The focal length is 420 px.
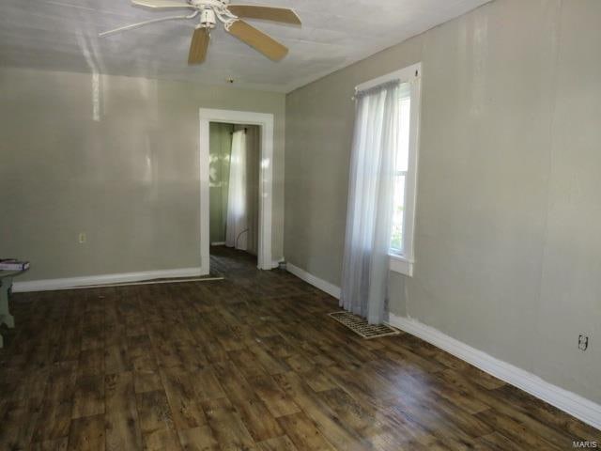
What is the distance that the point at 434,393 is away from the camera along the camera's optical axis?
2.56m

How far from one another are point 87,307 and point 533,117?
13.5 feet

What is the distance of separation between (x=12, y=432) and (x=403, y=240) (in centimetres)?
286

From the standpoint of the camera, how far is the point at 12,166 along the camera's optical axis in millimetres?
4504

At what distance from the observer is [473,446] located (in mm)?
2055

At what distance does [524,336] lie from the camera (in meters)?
2.56

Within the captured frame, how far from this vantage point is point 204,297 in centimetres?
450

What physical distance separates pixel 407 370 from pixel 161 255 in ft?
11.5

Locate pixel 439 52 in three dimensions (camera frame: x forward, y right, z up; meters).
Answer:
(3.11, 1.04, 1.30)

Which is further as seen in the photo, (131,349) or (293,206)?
(293,206)

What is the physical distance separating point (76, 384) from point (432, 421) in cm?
215

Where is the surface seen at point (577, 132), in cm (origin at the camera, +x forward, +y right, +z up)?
(226, 151, 50)

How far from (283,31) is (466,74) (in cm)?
141

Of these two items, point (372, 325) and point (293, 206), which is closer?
point (372, 325)

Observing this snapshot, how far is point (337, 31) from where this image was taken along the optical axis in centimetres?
325

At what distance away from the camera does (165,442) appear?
6.77 ft

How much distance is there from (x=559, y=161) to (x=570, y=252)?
51 cm

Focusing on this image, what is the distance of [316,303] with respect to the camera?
14.3 feet

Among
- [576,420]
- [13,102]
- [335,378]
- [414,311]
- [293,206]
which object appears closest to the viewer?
[576,420]

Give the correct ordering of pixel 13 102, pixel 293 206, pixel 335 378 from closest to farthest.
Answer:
pixel 335 378
pixel 13 102
pixel 293 206

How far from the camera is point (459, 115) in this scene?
2.96 meters

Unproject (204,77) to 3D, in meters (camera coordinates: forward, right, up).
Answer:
(4.88, -1.13, 1.74)

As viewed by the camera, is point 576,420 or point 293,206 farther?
point 293,206
